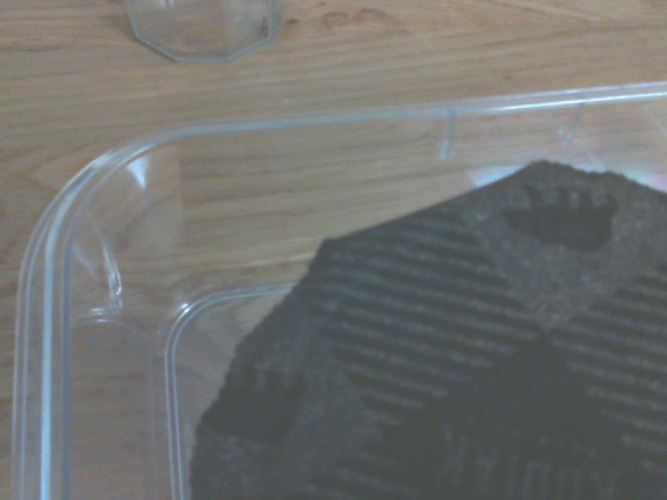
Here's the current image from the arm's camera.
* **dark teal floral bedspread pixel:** Dark teal floral bedspread not visible.
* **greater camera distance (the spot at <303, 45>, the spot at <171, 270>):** The spot at <303, 45>.
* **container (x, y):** <84, 196>
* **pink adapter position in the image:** Can't see any pink adapter.
